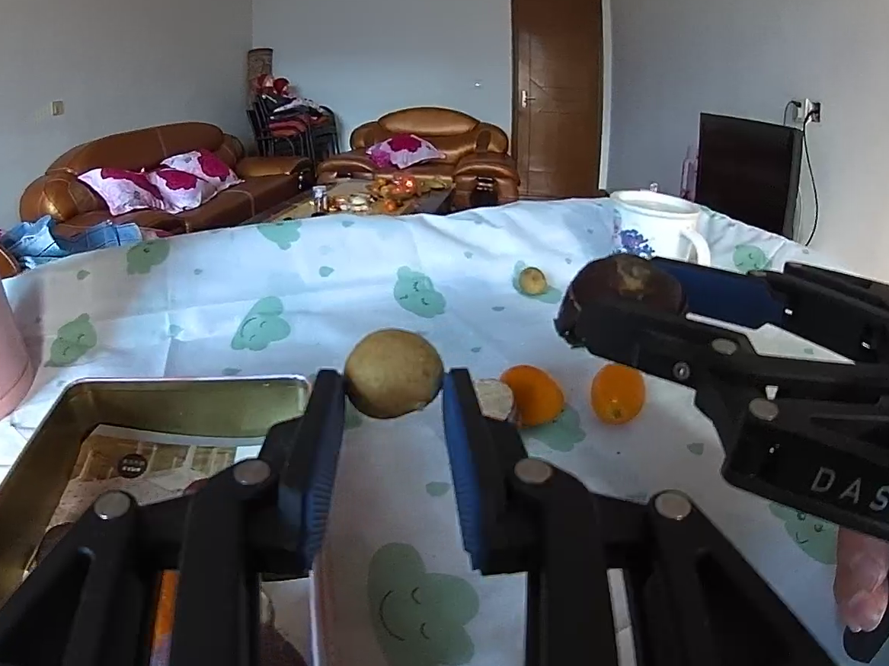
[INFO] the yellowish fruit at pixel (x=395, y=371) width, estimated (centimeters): 2.6
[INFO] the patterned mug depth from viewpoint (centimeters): 38.4
